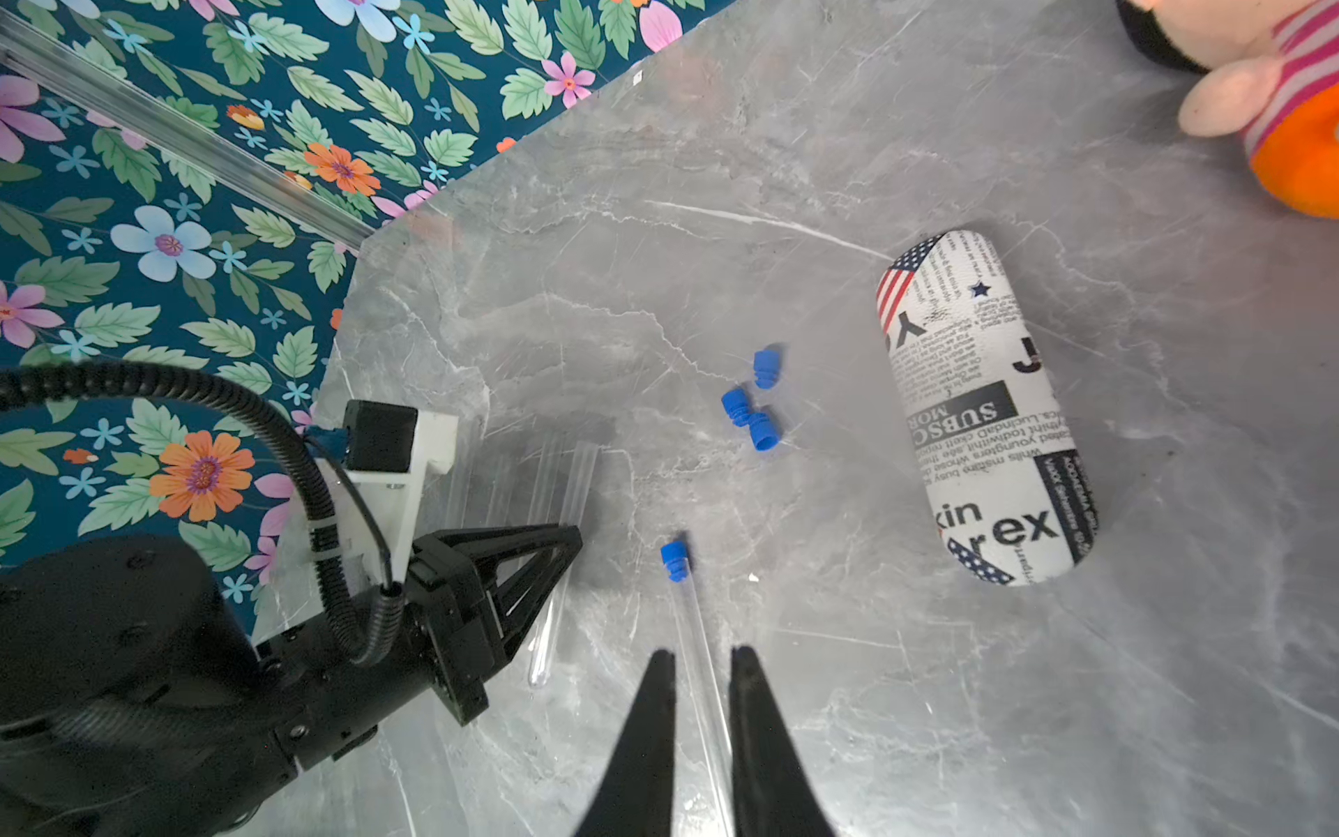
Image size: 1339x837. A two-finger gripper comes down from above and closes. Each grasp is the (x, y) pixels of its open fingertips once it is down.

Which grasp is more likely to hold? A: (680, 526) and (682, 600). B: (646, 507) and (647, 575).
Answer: A

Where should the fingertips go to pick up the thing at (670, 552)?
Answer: [[656, 568], [704, 555]]

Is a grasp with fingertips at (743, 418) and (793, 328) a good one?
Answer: No

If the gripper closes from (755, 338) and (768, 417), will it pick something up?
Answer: No

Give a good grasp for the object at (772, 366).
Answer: [[739, 370], [799, 372]]

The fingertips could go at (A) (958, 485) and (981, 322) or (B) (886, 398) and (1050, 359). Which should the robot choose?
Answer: B

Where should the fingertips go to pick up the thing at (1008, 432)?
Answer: [[886, 423], [1066, 375]]

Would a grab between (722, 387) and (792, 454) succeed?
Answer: Yes

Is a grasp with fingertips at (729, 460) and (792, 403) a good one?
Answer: Yes

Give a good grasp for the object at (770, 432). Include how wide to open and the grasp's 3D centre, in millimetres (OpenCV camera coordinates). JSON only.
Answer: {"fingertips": [[731, 445], [773, 398]], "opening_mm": 38, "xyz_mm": [40, 8, 295]}

